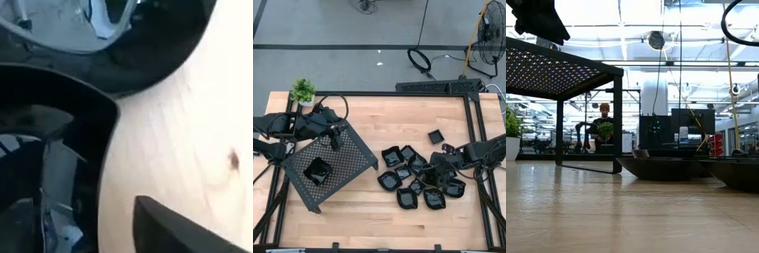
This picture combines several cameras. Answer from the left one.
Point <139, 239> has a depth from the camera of 0.10 m.
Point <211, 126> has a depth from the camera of 0.14 m.
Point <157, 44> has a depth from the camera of 0.12 m.
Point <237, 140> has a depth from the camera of 0.14 m.
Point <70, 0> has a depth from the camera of 0.11 m.
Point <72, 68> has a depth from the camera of 0.11 m.
